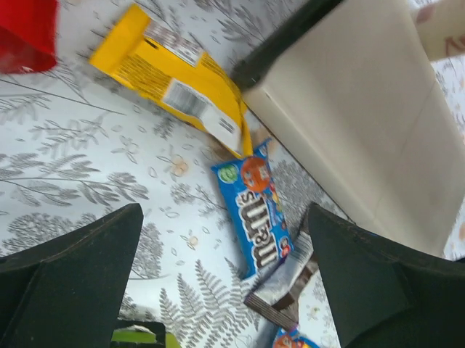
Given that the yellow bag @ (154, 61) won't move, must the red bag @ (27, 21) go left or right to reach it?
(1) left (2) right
(2) right

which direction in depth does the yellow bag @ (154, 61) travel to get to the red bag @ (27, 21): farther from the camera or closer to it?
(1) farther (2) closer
(2) closer

